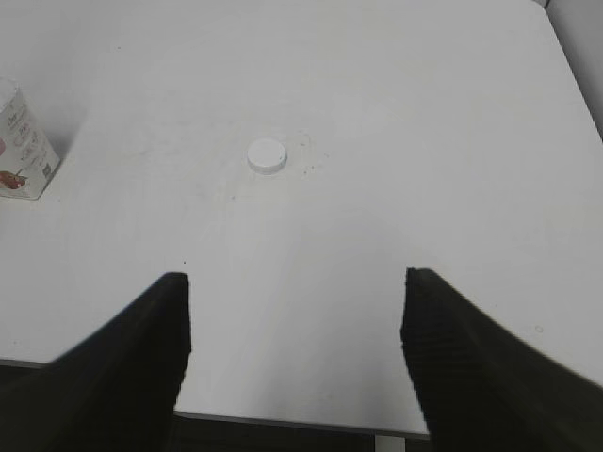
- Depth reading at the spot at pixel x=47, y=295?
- 0.366 m
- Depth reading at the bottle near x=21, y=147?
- 0.389 m
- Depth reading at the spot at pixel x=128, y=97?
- 0.507 m
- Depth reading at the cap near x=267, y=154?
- 0.458 m
